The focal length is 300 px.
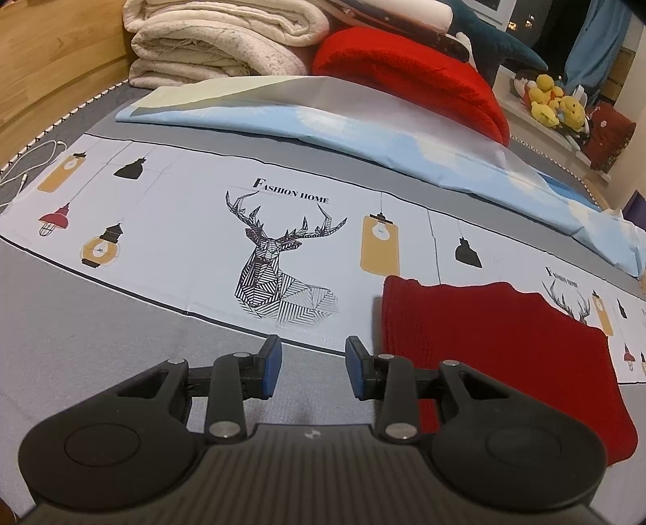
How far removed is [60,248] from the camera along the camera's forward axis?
32.5 centimetres

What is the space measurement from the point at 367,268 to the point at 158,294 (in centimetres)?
27.5

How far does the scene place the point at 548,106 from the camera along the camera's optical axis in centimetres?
93.1

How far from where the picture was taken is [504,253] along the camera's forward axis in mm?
510

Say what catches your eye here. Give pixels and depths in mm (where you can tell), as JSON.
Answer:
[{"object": "wooden headboard", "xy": [48, 60]}, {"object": "red cushion", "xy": [411, 76], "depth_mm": 582}, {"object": "light blue folded sheet", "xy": [323, 120], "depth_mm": 618}, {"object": "folded cream blanket", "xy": [218, 40], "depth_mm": 553}, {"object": "dark red knit garment", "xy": [496, 347], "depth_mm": 352}, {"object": "white cable", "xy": [24, 170]}]

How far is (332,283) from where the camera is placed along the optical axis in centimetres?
38.6

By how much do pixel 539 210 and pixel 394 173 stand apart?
17.25 inches

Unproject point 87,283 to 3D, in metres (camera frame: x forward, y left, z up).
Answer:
(0.308, 0.294, -0.018)

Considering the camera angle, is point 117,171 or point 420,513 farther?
point 117,171

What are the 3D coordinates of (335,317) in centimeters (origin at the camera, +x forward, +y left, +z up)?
(35.6, -2.4, -5.6)

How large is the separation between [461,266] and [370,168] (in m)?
0.271

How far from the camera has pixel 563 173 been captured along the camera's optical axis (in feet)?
3.239

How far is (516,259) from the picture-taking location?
1.672ft

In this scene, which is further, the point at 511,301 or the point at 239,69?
the point at 239,69

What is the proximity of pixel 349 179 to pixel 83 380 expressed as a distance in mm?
524

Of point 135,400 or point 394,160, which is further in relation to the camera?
point 394,160

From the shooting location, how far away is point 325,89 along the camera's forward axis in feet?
1.978

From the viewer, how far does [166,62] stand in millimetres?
627
